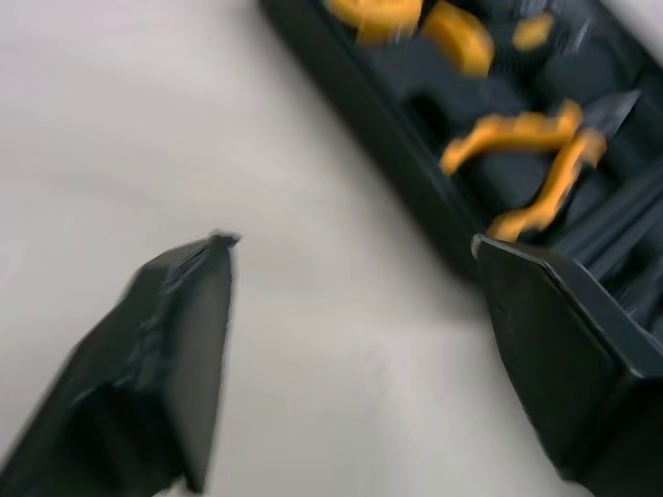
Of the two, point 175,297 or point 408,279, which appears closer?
point 175,297

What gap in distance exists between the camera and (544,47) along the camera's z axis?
0.21 meters

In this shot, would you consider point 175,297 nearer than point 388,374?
Yes

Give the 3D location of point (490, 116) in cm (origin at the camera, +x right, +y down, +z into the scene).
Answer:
(6.9, -5.8, 17.7)

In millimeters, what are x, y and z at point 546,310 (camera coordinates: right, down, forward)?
(37, 11, 69)

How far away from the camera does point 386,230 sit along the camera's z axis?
0.16 meters

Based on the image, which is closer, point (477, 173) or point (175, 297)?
point (175, 297)

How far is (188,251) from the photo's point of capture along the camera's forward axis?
0.262 feet

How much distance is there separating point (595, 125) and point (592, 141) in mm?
12

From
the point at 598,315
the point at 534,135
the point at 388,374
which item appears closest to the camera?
the point at 598,315

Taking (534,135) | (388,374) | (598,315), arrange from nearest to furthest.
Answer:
(598,315), (388,374), (534,135)

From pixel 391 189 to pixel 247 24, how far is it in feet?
0.33

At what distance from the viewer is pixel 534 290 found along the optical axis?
73 millimetres

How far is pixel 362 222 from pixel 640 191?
5.27 inches

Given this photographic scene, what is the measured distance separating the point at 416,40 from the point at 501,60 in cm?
4.6

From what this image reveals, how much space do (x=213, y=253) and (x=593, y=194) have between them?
0.17 meters

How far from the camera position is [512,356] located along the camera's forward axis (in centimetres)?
7.9

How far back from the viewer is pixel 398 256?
153 mm

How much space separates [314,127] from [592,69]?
16.4 centimetres

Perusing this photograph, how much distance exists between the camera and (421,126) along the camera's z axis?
0.540 feet

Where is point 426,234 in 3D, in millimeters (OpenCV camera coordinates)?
(37, -6, 163)

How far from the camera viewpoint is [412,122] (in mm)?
163

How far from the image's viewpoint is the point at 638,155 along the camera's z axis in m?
0.20
